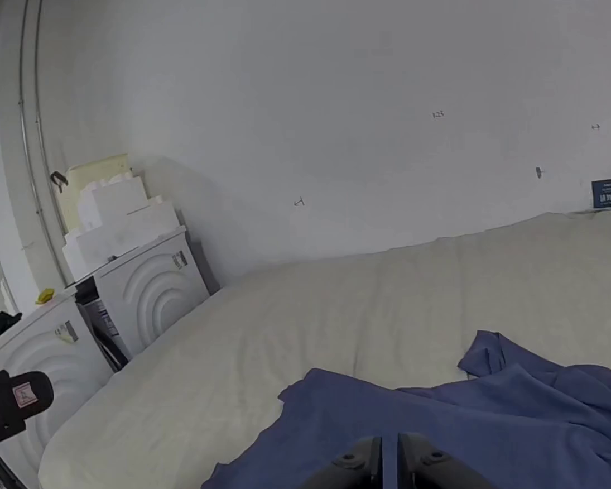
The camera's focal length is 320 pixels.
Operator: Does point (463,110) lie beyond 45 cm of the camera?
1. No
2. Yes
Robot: 2. Yes
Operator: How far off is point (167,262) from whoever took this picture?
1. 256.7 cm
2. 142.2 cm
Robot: 2. 142.2 cm
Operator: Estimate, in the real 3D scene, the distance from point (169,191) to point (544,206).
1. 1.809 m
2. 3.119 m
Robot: 1. 1.809 m
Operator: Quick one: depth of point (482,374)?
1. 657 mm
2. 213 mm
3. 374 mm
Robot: 3. 374 mm
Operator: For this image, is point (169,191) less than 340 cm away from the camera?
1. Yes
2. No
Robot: 1. Yes
